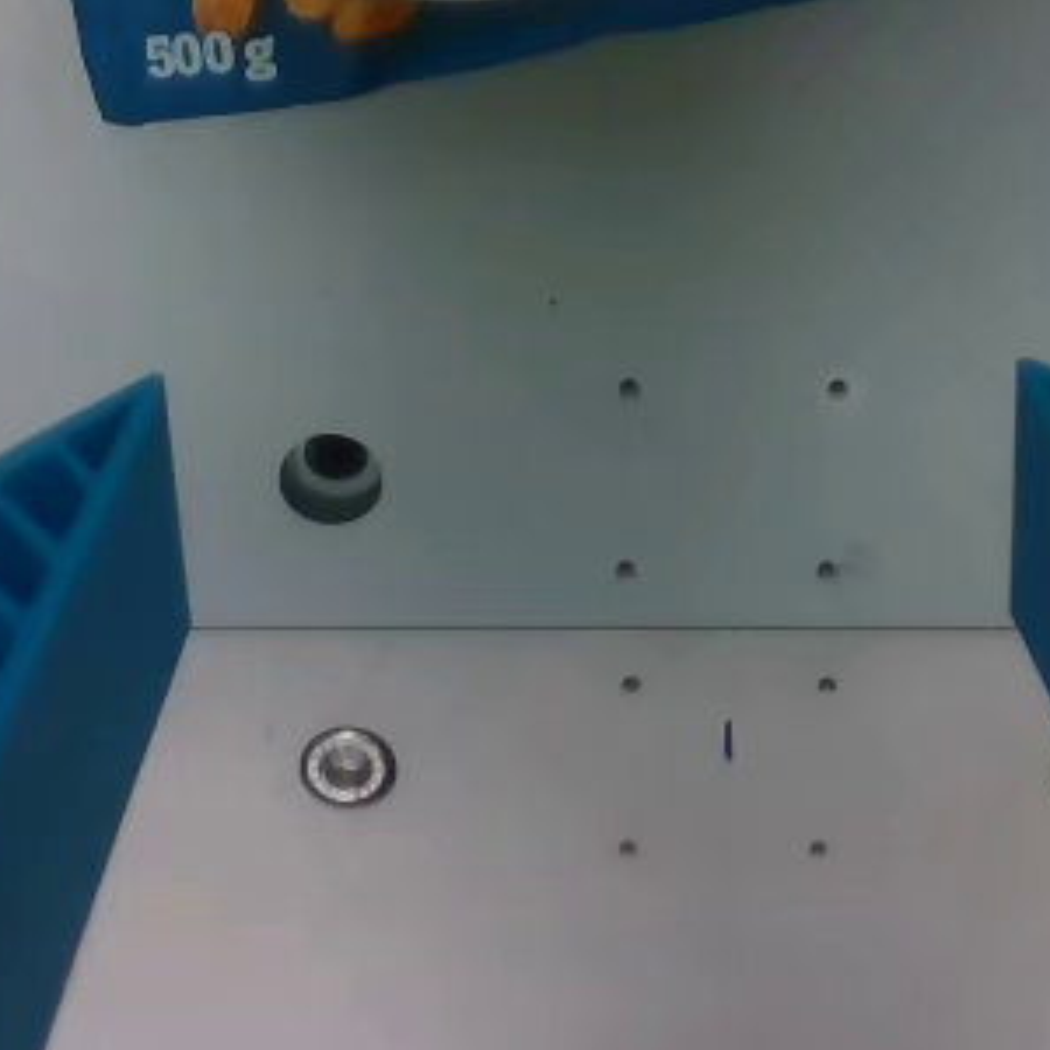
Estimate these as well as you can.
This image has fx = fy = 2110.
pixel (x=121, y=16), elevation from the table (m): 0.019
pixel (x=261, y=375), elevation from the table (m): 0.000
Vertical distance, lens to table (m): 0.327
